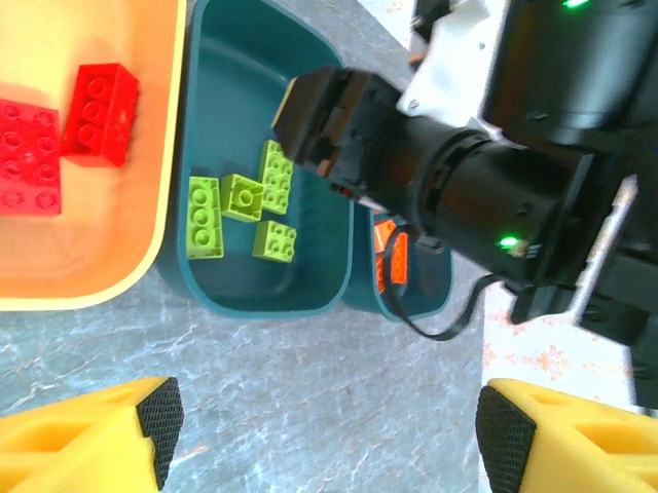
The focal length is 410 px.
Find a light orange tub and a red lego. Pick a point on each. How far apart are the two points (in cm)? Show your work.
Light orange tub: pixel (76, 259), depth ≈ 25.9 cm
Red lego: pixel (101, 115), depth ≈ 25.3 cm
Difference in the image plane ≈ 9.3 cm
Depth difference = 25.9 − 25.3 = 0.6 cm
Straight-line distance = √(difference in the image plane² + depth difference²) = √(9.3² + 0.6²) = 9.3 cm
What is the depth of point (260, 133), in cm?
37.7
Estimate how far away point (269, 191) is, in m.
0.369
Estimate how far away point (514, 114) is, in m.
0.145
